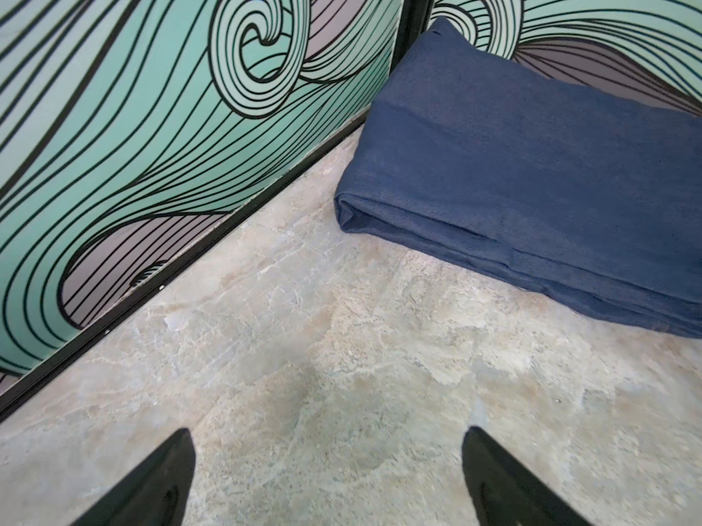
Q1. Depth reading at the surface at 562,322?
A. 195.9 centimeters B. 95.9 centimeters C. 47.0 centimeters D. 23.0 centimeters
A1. D. 23.0 centimeters

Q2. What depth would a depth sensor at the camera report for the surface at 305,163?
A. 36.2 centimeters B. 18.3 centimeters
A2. A. 36.2 centimeters

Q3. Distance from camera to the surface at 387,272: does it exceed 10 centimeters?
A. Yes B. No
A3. A. Yes

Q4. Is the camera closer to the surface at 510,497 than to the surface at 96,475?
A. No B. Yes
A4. B. Yes

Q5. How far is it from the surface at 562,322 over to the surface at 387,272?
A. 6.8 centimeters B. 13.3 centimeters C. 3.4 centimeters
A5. B. 13.3 centimeters

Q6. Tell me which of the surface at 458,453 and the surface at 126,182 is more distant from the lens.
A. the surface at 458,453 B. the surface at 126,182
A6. B. the surface at 126,182

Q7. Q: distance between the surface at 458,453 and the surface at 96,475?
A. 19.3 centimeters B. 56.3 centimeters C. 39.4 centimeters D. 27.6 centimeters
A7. A. 19.3 centimeters

